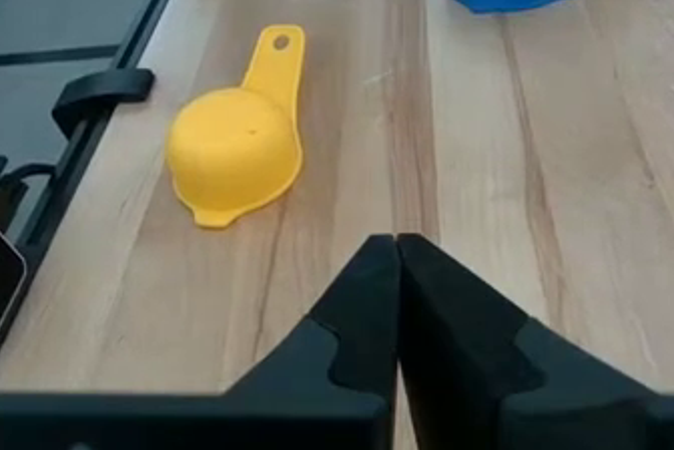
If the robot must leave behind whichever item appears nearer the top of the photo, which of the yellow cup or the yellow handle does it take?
the yellow cup
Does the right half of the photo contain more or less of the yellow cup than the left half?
less
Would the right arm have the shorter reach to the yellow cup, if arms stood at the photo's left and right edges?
no
